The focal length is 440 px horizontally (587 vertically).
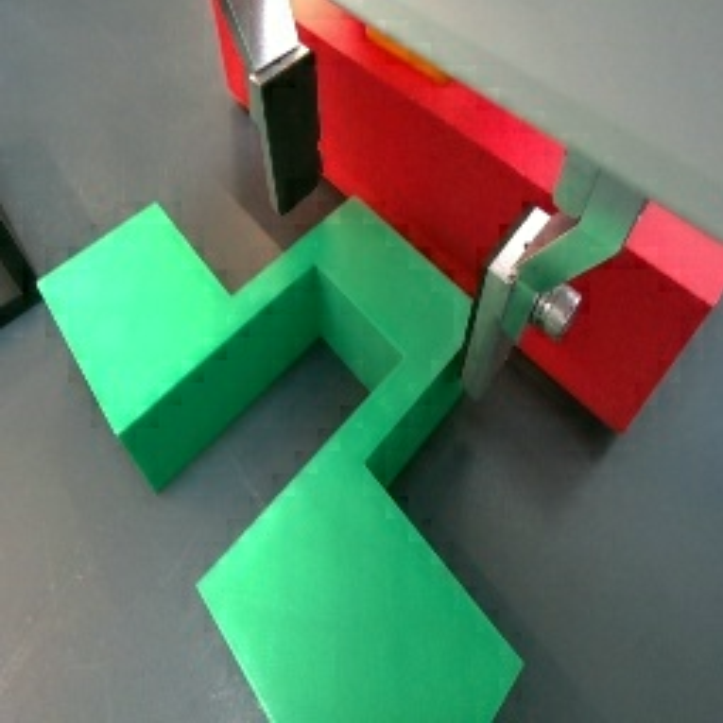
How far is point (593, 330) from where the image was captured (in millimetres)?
137

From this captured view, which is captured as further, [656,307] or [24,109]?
[24,109]

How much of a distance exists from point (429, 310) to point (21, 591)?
139mm

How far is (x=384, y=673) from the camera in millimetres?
95

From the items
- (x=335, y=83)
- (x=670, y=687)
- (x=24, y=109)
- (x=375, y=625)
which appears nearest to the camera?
(x=375, y=625)

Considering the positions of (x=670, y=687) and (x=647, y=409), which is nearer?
(x=670, y=687)

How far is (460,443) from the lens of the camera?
0.15 m

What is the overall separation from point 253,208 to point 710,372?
0.636 ft

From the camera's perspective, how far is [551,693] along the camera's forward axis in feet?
0.39

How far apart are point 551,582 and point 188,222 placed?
0.18 meters

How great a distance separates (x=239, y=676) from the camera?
12.0 cm

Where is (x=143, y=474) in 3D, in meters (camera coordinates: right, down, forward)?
(-0.073, 0.029, 0.146)

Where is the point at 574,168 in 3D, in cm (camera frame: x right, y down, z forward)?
(4.7, -3.2, 9.9)

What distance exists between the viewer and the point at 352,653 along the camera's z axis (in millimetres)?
96

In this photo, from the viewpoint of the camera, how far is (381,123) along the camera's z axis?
0.548 ft

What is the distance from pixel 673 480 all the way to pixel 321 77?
0.560ft

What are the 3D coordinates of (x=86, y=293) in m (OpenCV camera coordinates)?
(-0.090, -0.017, 0.142)

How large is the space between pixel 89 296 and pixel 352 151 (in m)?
0.11

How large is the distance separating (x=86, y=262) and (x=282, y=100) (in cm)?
7.9

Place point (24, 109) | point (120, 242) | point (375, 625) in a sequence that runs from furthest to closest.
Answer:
point (24, 109), point (120, 242), point (375, 625)

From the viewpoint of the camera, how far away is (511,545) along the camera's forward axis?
0.14 meters

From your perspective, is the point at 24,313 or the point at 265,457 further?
the point at 24,313

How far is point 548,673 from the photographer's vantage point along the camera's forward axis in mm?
121
